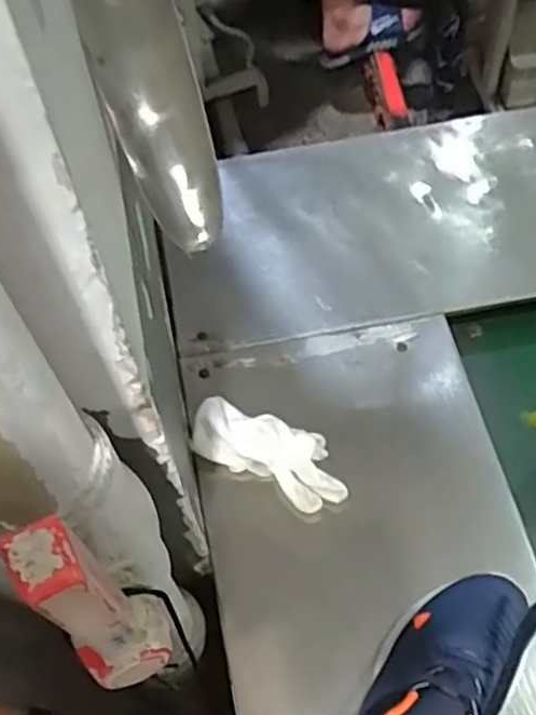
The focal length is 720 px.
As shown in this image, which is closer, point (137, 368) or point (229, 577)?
point (137, 368)

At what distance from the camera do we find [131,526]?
1.209 feet

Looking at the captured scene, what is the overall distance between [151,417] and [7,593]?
0.812ft

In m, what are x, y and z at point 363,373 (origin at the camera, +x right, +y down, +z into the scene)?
(0.097, 0.023, 0.732)

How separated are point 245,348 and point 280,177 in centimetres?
24.8

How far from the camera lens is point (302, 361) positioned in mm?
726

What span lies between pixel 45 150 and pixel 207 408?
1.228 ft

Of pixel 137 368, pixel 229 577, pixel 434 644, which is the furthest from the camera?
pixel 229 577

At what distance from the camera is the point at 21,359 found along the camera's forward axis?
0.274 m

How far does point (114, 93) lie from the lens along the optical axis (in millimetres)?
520

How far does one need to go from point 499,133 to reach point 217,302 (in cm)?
40.6

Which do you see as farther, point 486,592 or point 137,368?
point 486,592

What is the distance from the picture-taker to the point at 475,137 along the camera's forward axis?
92.5cm

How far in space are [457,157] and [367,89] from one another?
1.214 m

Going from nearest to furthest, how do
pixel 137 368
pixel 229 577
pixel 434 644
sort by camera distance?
pixel 137 368, pixel 434 644, pixel 229 577

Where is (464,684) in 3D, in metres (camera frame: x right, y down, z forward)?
(0.133, 0.222, 0.449)

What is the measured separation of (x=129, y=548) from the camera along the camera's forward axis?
0.374m

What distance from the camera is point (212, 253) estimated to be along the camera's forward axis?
817 mm

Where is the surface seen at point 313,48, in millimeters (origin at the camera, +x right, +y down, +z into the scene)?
(136, -824, 2246)

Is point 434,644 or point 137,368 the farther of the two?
point 434,644

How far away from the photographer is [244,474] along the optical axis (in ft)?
2.096

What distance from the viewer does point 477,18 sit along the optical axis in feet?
6.625

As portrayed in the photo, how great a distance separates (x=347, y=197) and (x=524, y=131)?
23.5 centimetres
